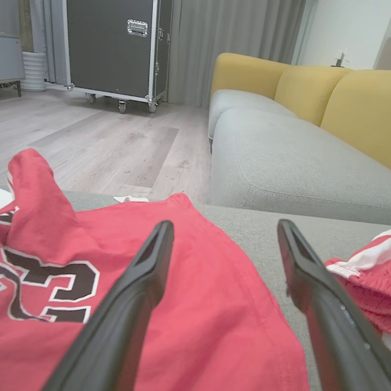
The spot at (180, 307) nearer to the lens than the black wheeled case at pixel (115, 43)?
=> Yes.
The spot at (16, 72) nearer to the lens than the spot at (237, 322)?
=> No.
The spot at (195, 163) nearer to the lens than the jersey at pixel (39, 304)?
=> No.
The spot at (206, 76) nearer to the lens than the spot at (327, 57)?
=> No.
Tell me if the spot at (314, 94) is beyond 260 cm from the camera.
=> No.
